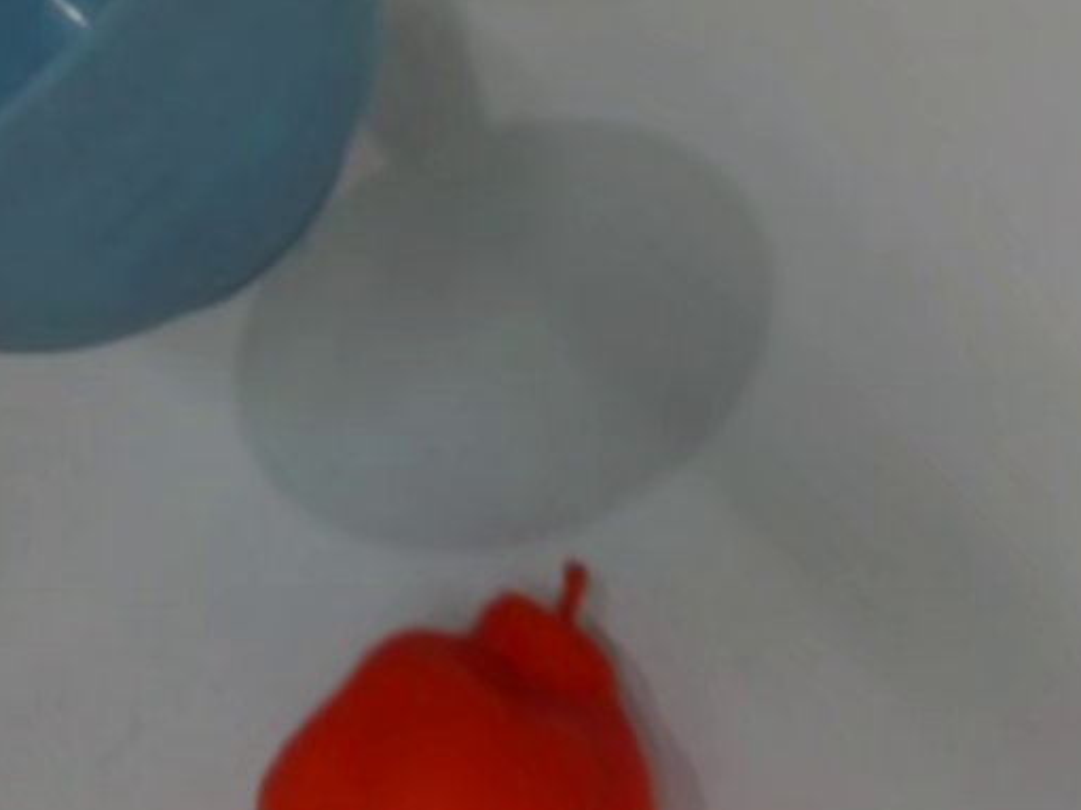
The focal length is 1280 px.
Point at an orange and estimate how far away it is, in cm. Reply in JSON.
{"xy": [462, 783], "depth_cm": 24.2}
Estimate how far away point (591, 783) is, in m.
0.255
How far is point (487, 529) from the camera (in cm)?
32.9
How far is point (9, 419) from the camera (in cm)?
39.2
